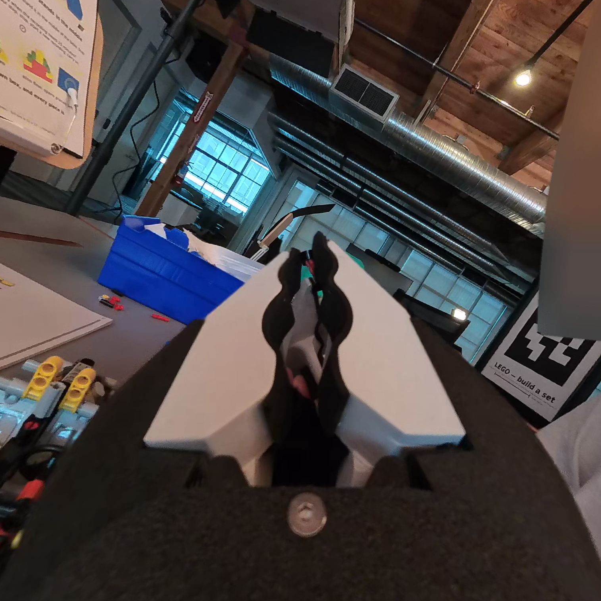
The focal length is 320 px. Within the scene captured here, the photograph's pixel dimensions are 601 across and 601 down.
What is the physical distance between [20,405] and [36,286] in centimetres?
24.8

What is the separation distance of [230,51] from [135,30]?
131.3 centimetres

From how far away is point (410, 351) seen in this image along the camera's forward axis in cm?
8.5

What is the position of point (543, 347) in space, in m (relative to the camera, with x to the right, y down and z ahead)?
(0.509, 0.097, 0.655)

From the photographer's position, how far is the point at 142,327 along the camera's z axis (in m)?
0.410

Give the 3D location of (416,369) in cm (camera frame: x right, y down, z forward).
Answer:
(2.9, 1.7, 7.9)

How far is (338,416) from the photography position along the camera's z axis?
77 millimetres

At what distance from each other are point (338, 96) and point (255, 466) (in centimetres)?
394.0

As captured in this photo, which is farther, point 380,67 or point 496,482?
point 380,67

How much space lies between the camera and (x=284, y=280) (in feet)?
0.375

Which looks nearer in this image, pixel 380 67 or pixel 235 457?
pixel 235 457

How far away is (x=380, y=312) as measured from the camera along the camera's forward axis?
0.098m

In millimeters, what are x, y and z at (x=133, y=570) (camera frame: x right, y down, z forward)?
(-23, 37, 46)

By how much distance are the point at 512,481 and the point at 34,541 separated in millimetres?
80

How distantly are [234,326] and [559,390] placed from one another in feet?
2.393

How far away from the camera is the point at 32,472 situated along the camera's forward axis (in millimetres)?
147

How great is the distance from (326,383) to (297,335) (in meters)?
0.073

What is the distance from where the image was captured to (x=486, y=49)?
9.243 ft

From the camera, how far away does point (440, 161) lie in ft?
11.227

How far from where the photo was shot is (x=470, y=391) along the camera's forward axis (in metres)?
0.073
